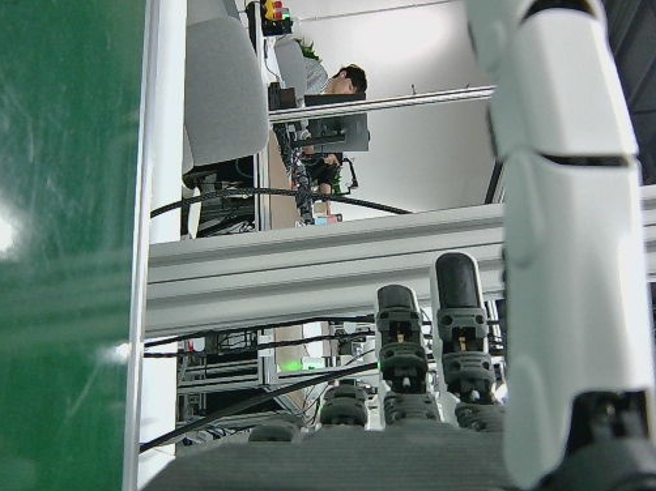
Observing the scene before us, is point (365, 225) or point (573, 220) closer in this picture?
point (573, 220)

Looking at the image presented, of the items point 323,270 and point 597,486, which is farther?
point 323,270

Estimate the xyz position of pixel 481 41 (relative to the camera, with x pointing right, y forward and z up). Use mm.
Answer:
(21, 83, 28)

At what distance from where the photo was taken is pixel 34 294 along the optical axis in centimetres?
18.7

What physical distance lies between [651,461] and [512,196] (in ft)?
0.110

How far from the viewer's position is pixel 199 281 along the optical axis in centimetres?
38.1

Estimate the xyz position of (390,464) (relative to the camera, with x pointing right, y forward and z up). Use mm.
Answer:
(8, 77, -28)

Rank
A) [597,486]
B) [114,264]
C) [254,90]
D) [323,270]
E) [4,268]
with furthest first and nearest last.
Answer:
[254,90]
[323,270]
[114,264]
[4,268]
[597,486]

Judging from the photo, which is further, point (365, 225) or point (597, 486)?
point (365, 225)

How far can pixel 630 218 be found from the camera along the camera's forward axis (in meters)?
0.069

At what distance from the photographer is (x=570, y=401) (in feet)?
0.215

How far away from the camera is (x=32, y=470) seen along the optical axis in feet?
0.561

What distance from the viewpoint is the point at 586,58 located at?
0.242 ft

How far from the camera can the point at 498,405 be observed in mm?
199

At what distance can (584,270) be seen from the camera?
0.068 meters

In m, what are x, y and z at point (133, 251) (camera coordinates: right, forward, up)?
(-0.085, 0.268, -0.003)

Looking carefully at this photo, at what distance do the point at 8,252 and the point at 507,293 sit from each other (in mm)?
151

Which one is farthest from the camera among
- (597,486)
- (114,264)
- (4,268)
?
(114,264)

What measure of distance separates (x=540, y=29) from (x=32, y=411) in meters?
0.168

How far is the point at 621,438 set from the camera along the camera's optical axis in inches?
2.45

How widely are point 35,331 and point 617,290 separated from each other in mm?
170

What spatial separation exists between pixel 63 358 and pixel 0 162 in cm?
6.4

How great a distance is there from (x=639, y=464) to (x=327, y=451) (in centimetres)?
3.8
